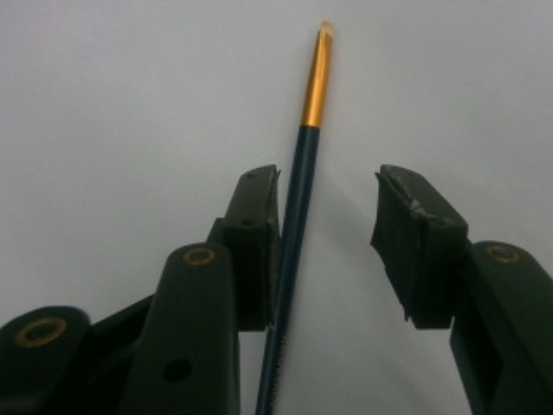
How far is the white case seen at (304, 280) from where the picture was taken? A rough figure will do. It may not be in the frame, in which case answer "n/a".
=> n/a
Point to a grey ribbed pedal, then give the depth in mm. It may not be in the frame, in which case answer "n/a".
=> n/a
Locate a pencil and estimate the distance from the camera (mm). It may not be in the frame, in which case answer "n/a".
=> (299, 189), 129 mm
